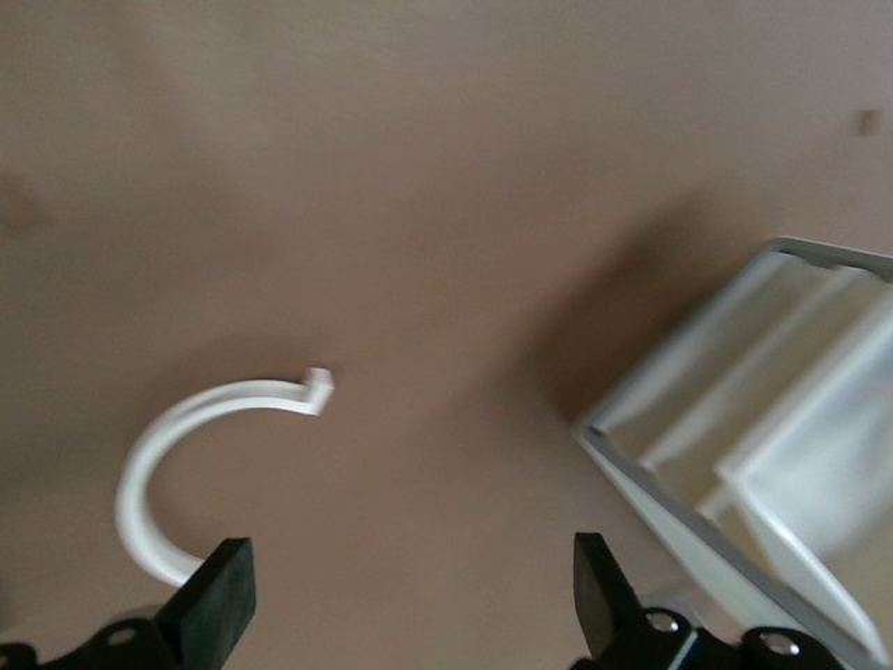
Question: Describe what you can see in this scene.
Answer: A curved white piece with a small squared-off end lies on a plain brown surface, near a black gripper finger. On the right is a pale, open container with a grey rim and ridged inner walls. Two black gripper fingers reach in from the bottom edge, and the picture is a bit blurry.

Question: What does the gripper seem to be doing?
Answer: It seems to be moving around near a curved white piece and an open container, perhaps to pick the piece up and put it inside.

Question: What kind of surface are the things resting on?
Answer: They are on a plain, brownish surface with a few slightly darker patches.

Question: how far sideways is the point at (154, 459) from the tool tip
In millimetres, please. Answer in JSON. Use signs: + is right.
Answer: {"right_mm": -183}

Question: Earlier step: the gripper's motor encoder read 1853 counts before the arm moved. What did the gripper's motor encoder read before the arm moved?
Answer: 1853 counts

